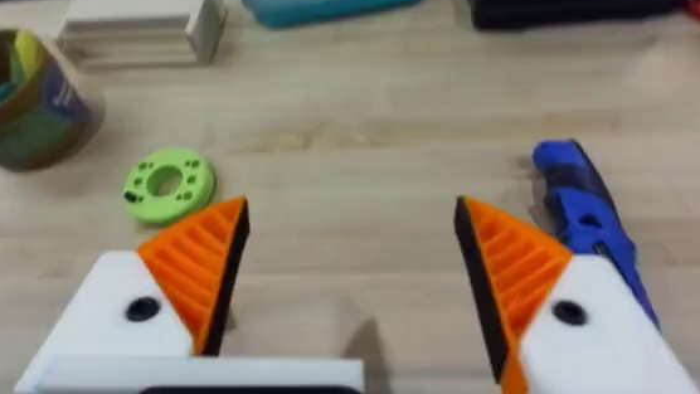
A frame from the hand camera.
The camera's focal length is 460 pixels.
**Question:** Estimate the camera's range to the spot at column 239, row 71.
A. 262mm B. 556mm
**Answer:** B.

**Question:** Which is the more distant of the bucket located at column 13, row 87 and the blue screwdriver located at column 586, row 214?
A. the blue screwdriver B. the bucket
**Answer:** B.

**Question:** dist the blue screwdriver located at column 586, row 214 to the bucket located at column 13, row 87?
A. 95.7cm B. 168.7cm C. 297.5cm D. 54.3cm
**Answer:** D.

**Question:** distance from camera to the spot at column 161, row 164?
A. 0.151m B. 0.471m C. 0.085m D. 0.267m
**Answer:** B.

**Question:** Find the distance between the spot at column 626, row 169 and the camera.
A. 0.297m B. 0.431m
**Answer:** B.

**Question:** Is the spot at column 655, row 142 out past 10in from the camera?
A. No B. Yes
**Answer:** B.

